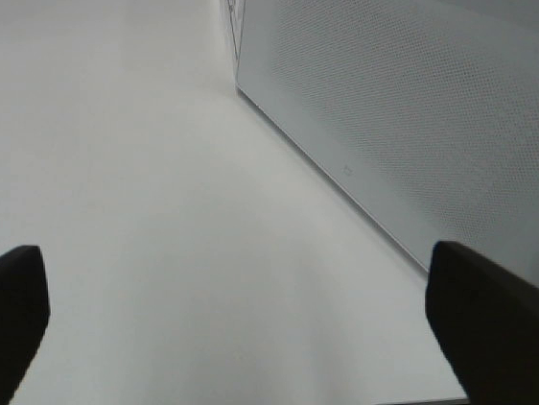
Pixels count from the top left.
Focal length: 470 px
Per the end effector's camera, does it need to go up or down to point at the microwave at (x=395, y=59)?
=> The gripper should go up.
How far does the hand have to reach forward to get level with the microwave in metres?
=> Estimated 0.216 metres.
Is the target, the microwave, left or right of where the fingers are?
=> I'd say right.
